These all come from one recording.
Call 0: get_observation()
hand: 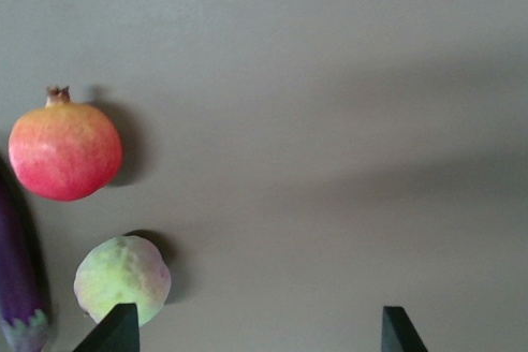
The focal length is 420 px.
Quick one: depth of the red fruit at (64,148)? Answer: Around 11 inches
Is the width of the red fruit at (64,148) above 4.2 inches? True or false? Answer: False
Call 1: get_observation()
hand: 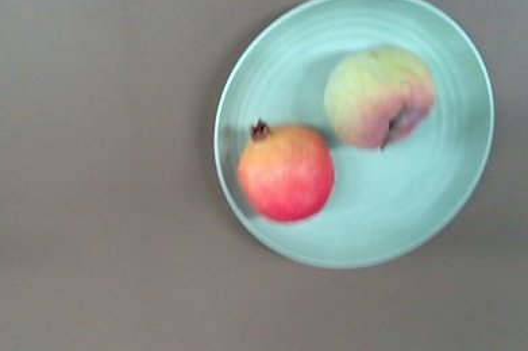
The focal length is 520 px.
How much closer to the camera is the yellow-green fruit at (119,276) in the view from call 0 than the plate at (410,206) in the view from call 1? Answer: 5 inches
